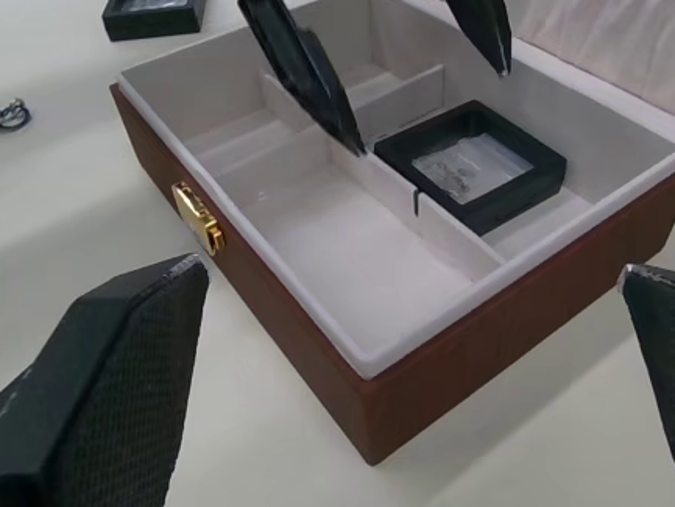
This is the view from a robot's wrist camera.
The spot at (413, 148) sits 0.31 meters from the camera.
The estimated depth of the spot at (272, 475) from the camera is 0.22 meters.
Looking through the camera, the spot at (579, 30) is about 0.28 meters away.
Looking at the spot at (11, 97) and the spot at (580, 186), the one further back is the spot at (11, 97).
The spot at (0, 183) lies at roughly 0.35 meters from the camera.
